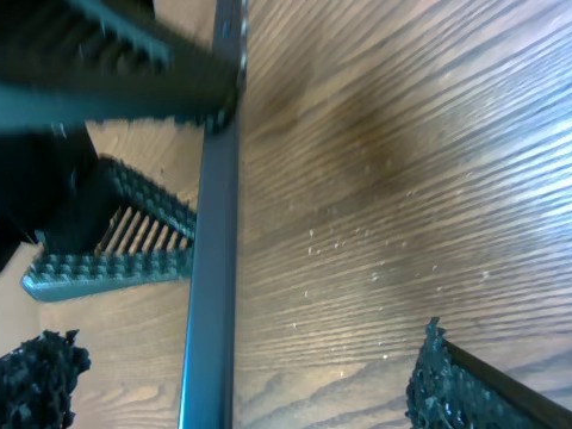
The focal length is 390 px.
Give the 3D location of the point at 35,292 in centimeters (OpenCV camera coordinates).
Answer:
(-9.3, 2.9, 13.5)

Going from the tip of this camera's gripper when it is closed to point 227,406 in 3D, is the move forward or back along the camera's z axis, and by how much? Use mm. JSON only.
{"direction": "back", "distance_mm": 36}

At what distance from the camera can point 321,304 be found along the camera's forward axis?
0.792 ft

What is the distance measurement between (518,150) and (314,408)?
0.609 ft

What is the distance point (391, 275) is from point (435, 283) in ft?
0.075

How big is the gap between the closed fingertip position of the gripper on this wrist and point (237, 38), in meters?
0.088

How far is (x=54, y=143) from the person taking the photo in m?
0.139

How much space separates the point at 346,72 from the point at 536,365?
0.168m

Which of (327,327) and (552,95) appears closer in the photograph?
(552,95)

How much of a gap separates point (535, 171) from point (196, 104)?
0.146 metres

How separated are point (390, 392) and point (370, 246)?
7.8 cm

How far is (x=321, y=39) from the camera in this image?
0.772ft

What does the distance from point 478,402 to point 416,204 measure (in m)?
0.134

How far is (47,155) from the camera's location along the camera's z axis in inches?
5.49

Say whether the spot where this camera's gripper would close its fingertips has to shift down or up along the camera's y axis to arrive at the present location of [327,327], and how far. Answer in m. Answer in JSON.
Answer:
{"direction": "down", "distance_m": 0.034}

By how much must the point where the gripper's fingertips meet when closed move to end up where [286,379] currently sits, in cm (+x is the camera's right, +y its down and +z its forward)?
(1.0, 7.7, 16.9)

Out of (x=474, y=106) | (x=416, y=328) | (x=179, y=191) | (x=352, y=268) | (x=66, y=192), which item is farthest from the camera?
(x=179, y=191)

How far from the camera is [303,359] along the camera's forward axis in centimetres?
25.2

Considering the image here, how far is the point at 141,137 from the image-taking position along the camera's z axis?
0.400 meters

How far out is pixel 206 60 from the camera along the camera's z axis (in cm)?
8.6

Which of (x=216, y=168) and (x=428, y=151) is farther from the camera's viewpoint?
(x=428, y=151)

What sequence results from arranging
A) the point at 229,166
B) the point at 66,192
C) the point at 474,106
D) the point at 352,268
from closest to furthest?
1. the point at 229,166
2. the point at 66,192
3. the point at 474,106
4. the point at 352,268

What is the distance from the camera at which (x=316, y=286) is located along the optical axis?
24.3 centimetres

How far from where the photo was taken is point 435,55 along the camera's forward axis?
0.190 m

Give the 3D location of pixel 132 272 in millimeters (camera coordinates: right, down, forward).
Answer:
(-57, 21, 138)

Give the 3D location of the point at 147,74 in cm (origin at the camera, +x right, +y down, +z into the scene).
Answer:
(-2.9, -2.9, 7.7)

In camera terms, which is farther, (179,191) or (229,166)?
(179,191)
